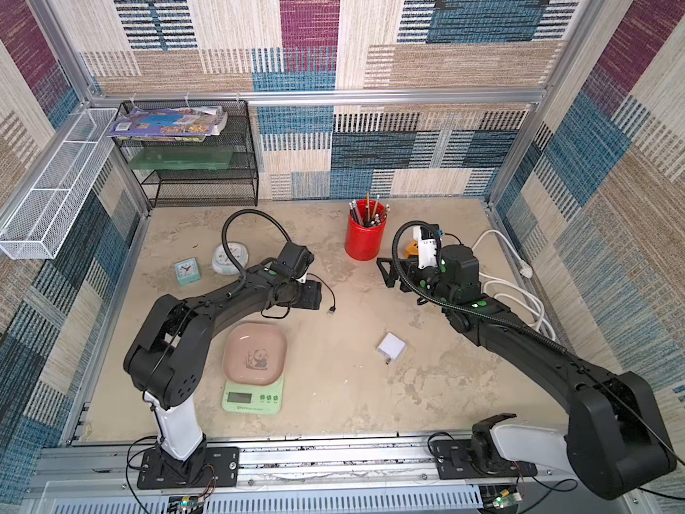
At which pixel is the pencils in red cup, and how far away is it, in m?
(367, 216), 1.036 m
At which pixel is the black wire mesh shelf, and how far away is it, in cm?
(221, 167), 96.2 cm
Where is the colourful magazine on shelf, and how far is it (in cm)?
(171, 122), 84.3 cm
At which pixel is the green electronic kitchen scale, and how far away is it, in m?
(269, 397), 0.818 m
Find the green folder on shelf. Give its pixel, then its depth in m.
(147, 157), 1.013 m
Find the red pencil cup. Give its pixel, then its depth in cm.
(362, 246), 103.7 cm
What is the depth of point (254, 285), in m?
0.63
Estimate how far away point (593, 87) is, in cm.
83.0
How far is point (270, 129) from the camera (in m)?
1.06
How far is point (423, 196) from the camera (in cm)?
127.3
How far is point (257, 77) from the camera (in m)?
0.93
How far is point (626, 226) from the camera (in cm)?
75.4
